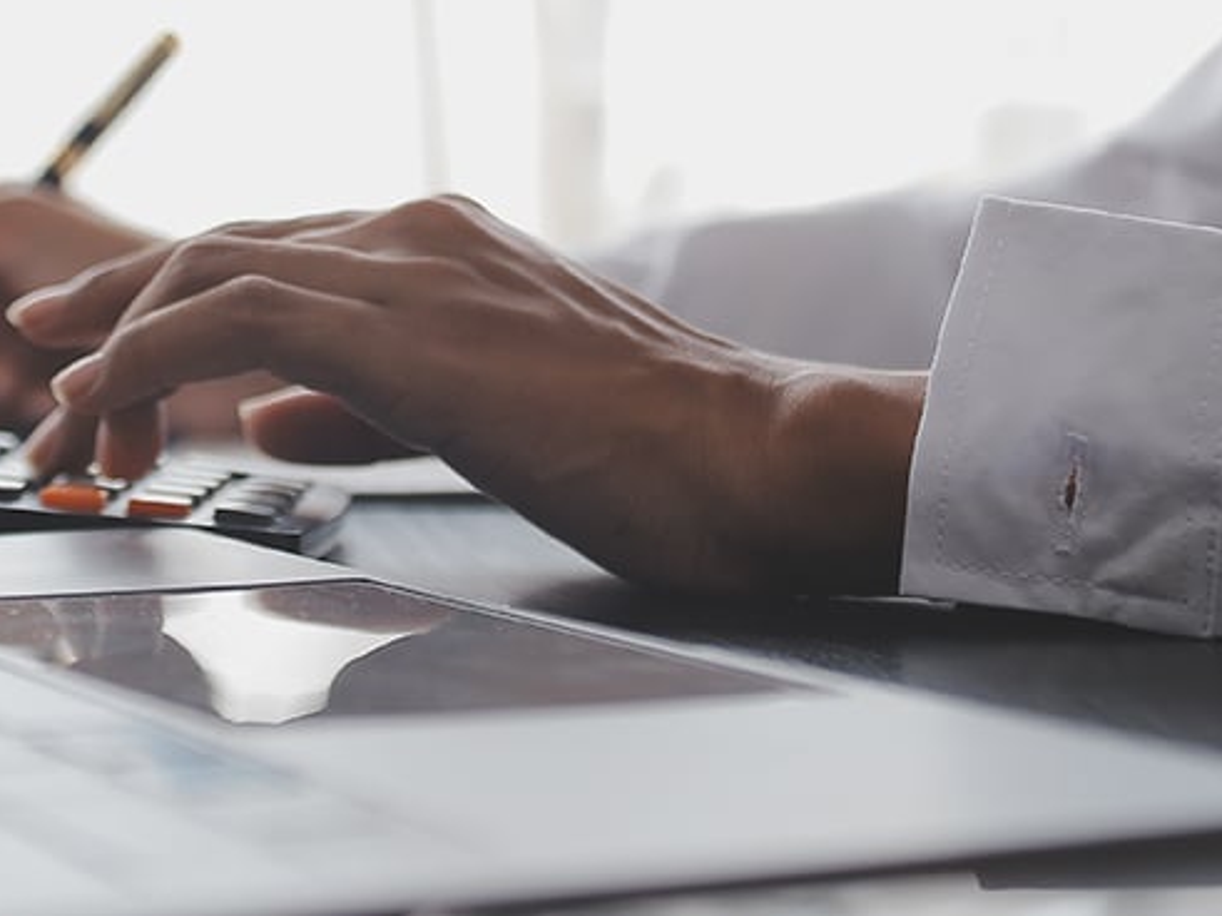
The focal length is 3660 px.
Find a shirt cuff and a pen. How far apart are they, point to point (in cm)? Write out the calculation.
Shirt cuff: pixel (1086, 414), depth: about 59.0 cm
Pen: pixel (48, 177), depth: about 102.2 cm
Difference across the image: about 20.6 cm
Depth difference = 102.2 - 59.0 = 43.2 cm
Straight-line distance = sqrt(difference across the image^2 + depth difference^2) = sqrt(20.6^2 + 43.2^2) = 47.9 cm
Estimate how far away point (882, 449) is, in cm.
61.3
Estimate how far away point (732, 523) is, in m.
0.613
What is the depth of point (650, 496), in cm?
62.0
